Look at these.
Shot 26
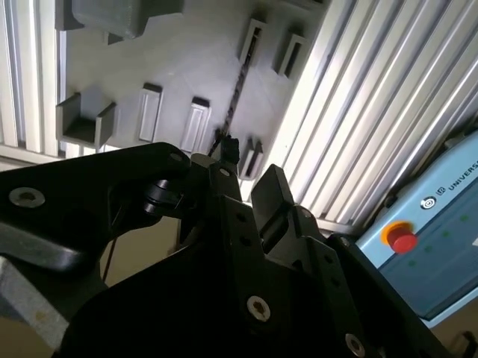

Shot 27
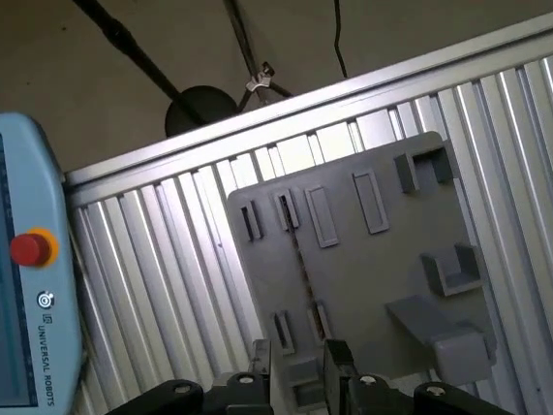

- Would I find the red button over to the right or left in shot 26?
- right
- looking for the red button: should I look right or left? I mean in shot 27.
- left
